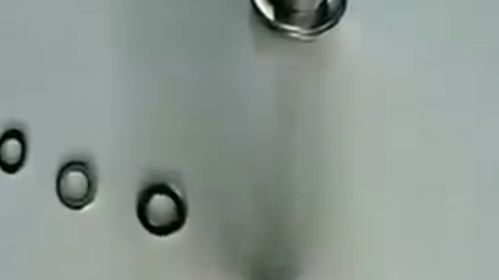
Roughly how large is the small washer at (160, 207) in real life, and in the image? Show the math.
Actual size ~ 2.0 cm
Edge pixels: (149, 185), (173, 234)
Size in pixels = sqrt((173 - 149)**2 + (234 - 185)**2) = 55 px
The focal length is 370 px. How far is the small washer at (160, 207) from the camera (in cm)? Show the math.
Depth = focal length * actual size / size in pixels = 370 * 2.0 / 55 = 13.5 cm
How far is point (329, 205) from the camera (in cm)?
13.6
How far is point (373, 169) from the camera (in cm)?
13.8
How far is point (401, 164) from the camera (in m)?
0.14
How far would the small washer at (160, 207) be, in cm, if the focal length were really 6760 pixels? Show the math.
Depth = focal length * actual size / size in pixels = 6760 * 2.0 / 55 = 245.8 cm
